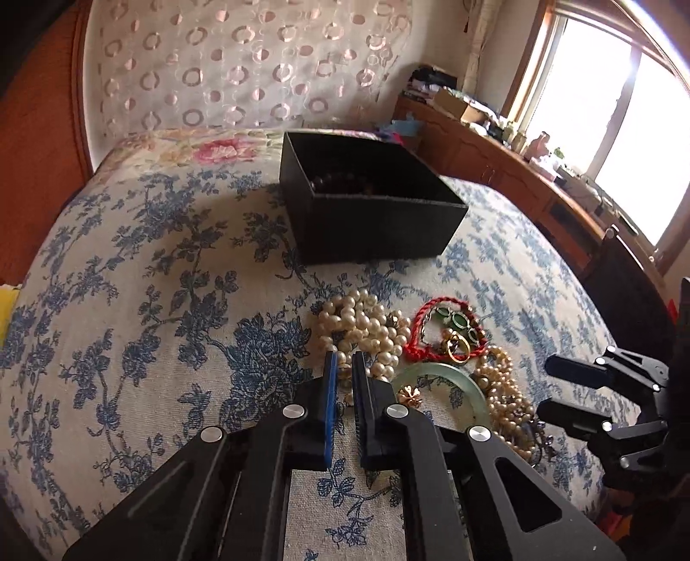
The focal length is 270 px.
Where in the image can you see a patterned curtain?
[242, 74]

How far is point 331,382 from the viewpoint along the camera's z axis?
0.096 m

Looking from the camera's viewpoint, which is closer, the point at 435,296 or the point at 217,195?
the point at 435,296

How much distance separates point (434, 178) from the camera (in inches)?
8.54

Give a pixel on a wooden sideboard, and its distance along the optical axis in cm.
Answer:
[518,181], 108.9 cm

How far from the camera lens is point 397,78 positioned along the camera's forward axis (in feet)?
5.246

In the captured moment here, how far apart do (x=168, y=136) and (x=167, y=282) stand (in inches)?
48.70

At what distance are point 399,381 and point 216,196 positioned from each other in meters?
0.224

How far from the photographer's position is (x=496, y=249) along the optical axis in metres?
0.272

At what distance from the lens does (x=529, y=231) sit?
13.58 inches

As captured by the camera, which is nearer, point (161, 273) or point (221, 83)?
point (161, 273)

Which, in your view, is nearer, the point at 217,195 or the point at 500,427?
the point at 500,427

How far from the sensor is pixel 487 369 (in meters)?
0.155

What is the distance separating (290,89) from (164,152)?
1.174m

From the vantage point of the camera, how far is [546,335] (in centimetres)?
20.0

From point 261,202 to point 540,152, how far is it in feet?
5.413

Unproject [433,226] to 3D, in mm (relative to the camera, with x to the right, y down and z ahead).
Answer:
(69, -52, 193)

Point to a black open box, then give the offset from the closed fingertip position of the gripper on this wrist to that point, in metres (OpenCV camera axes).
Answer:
(367,203), offset (0.014, -0.091, 0.027)

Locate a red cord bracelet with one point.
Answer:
(436, 328)

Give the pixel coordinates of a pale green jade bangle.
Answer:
[453,384]

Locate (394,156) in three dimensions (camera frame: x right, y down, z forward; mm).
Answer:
(55, -151, 260)

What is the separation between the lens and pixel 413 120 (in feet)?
5.364

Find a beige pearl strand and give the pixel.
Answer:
(505, 389)
